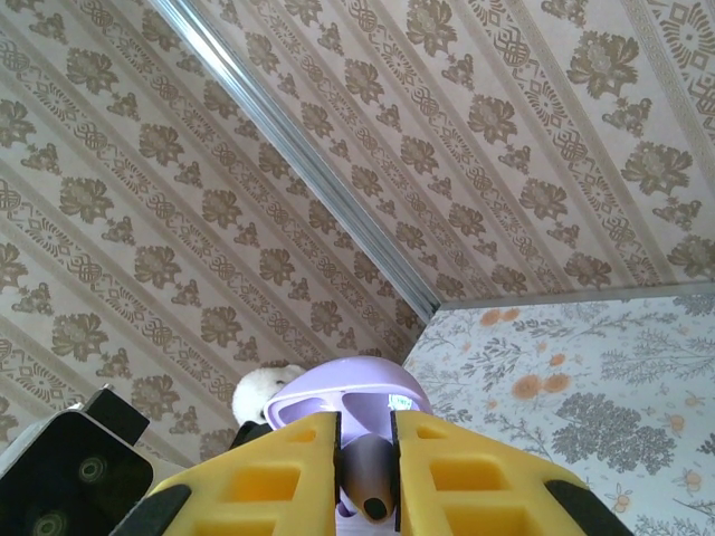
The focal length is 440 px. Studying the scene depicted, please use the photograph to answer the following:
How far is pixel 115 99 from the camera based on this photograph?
0.659 metres

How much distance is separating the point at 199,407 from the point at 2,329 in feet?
0.911

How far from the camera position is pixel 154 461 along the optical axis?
6.26 inches

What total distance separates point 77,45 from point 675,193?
2.720 feet

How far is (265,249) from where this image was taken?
2.515 ft

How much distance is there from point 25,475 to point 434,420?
0.125 metres

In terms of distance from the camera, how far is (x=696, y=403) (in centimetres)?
42.6

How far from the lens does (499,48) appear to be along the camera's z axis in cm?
48.8

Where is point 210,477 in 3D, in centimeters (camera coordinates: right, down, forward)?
(-2.2, 3.1, 6.5)

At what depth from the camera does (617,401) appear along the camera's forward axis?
1.581ft

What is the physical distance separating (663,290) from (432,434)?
0.611m

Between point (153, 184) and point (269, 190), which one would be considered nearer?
point (153, 184)

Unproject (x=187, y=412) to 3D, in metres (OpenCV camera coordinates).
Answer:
(-0.266, 0.222, 0.665)

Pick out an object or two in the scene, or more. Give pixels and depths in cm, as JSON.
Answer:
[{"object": "open case", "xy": [350, 403], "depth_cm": 10.5}]

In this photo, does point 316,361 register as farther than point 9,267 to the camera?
Yes

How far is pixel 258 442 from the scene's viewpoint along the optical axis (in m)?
0.075

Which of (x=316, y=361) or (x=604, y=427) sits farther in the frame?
(x=316, y=361)

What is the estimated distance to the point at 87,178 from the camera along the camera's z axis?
62.7 centimetres
